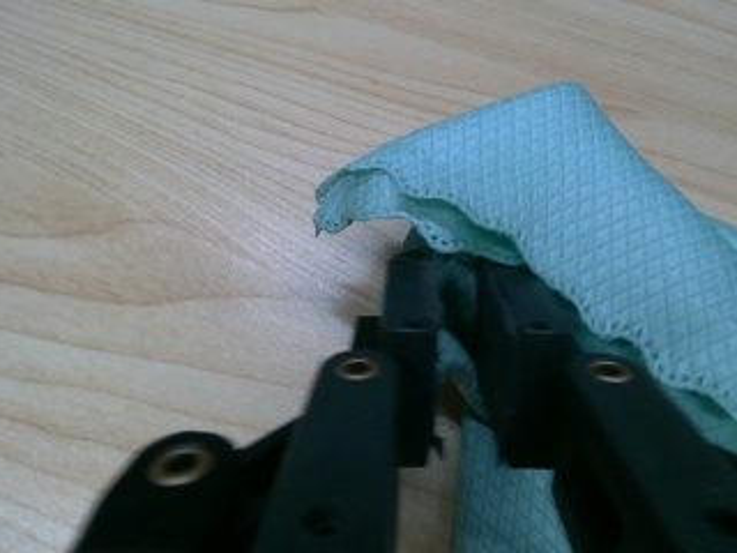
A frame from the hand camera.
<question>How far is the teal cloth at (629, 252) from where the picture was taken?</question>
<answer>8 centimeters.</answer>
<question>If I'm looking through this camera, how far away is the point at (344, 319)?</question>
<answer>12 centimeters.</answer>
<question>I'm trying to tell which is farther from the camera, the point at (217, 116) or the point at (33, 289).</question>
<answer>The point at (217, 116).</answer>
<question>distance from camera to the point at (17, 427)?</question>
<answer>11 centimeters.</answer>
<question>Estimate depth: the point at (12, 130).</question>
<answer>15 centimeters.</answer>
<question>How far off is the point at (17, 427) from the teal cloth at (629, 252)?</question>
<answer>13 centimeters.</answer>
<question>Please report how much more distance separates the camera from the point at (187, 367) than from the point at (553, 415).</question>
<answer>4 centimeters.</answer>
